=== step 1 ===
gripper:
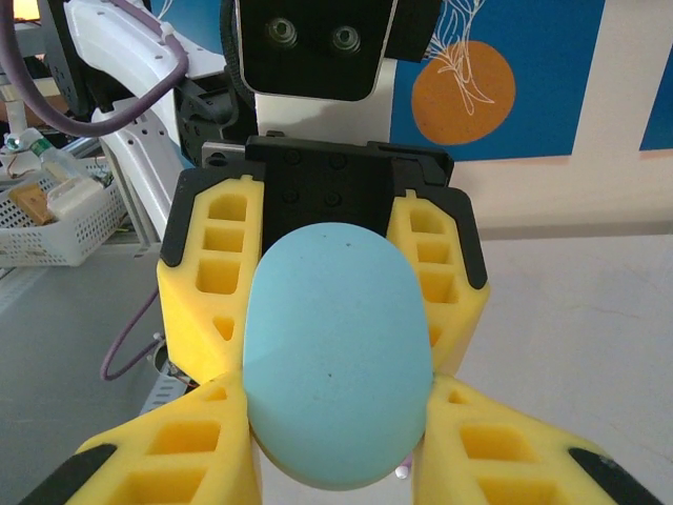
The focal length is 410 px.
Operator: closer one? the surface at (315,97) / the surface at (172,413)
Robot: the surface at (172,413)
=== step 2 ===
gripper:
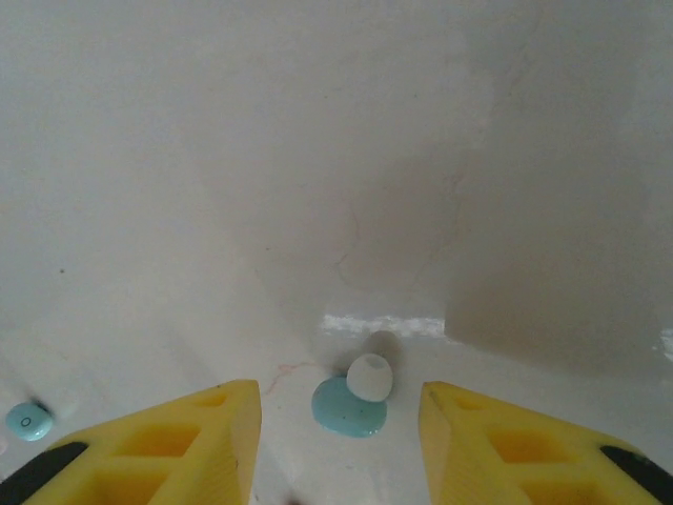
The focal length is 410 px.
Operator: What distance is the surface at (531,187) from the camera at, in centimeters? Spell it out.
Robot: eight centimetres
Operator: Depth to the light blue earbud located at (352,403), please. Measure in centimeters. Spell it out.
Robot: eleven centimetres
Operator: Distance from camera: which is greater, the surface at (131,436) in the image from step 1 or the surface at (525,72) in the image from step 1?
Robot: the surface at (525,72) in the image from step 1
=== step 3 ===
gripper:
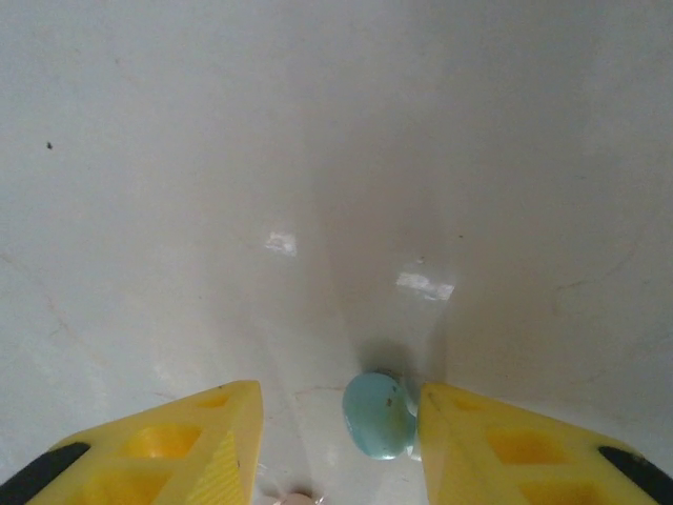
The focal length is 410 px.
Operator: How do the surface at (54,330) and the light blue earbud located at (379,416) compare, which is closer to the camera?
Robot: the light blue earbud located at (379,416)
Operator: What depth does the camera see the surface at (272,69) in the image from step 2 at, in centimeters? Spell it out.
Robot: nine centimetres
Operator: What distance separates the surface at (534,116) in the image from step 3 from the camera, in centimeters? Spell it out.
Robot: six centimetres
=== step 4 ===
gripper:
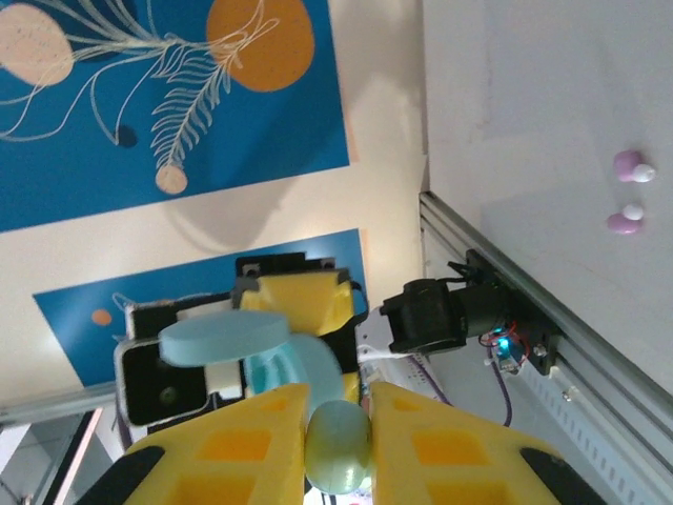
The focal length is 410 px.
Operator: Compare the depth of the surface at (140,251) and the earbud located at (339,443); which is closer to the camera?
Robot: the earbud located at (339,443)
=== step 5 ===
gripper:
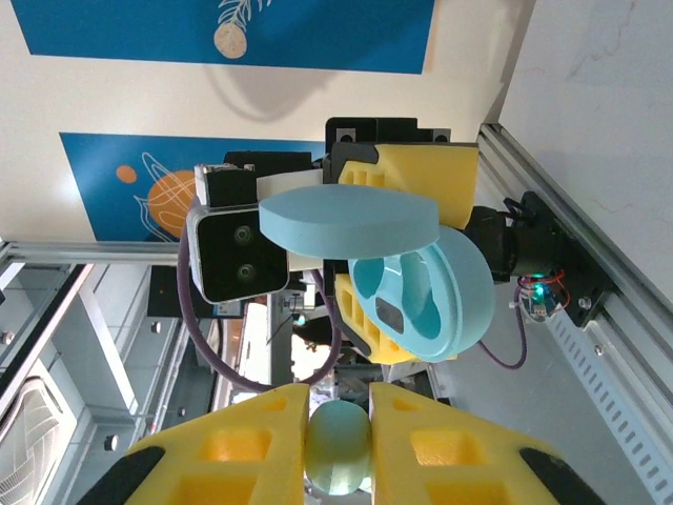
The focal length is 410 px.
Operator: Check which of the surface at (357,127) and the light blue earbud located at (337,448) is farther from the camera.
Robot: the surface at (357,127)
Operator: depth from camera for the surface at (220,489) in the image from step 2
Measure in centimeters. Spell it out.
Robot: seven centimetres
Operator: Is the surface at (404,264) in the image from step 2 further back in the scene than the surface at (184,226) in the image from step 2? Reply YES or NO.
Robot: NO
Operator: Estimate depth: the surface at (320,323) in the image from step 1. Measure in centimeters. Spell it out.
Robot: nine centimetres
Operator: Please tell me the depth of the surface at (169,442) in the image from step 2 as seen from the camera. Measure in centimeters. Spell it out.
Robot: seven centimetres
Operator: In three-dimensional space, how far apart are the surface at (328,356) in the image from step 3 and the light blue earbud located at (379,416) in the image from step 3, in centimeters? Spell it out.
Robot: two centimetres
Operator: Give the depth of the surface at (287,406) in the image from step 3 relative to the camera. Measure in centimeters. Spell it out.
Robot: twelve centimetres
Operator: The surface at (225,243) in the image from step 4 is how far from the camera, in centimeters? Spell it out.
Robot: seventy-six centimetres
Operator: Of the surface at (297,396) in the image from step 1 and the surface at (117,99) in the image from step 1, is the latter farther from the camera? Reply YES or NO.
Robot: YES
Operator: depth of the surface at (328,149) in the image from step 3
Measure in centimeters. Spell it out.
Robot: eight centimetres
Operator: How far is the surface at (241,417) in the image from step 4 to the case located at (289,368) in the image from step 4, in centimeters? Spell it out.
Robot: seven centimetres
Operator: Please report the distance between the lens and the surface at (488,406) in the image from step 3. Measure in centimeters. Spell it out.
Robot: eight centimetres
